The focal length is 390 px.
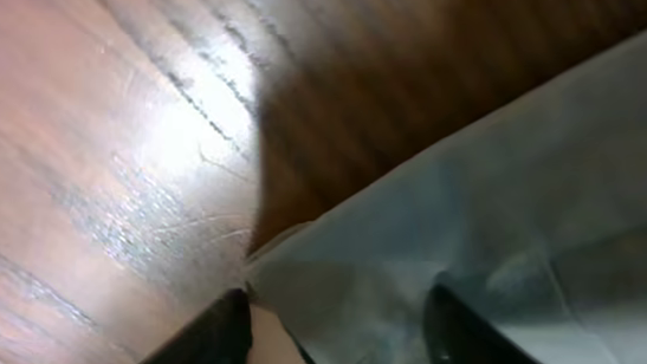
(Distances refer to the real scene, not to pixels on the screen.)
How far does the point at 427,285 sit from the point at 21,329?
118 millimetres

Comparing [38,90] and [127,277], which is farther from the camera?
[127,277]

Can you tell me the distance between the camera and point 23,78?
0.08m

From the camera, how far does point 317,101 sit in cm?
7.6

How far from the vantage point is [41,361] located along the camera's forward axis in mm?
123

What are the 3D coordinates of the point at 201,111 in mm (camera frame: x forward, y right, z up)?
(79, -25, 14)

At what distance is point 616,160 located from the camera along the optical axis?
0.07 meters

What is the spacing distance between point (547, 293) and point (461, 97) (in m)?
0.06

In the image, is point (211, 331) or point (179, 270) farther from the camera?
point (179, 270)

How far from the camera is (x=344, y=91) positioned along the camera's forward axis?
0.246ft

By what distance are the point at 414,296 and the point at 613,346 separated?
0.06 metres

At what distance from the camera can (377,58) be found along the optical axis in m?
0.07

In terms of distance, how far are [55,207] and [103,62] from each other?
0.133ft

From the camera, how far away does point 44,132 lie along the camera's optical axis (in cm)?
8.4

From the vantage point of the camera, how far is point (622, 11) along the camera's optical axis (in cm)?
6.4

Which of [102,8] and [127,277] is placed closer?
[102,8]

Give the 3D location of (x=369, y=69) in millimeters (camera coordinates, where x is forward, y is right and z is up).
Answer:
(73, 9, 22)

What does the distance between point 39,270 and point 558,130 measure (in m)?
0.13

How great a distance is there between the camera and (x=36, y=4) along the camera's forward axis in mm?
71

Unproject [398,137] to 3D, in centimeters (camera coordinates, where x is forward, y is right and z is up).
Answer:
(7.9, 1.5, 0.9)
